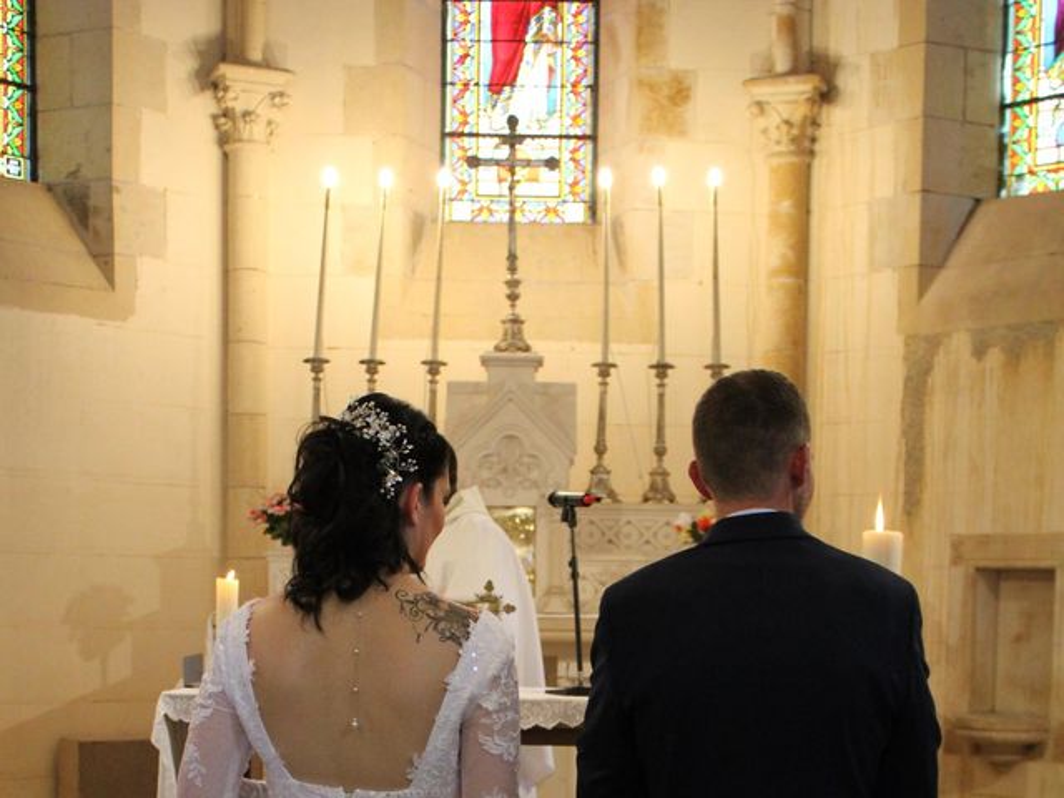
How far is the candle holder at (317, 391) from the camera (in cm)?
773.2
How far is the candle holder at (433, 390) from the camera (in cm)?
771.9
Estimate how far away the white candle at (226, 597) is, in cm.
528.5
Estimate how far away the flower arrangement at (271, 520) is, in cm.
693.4
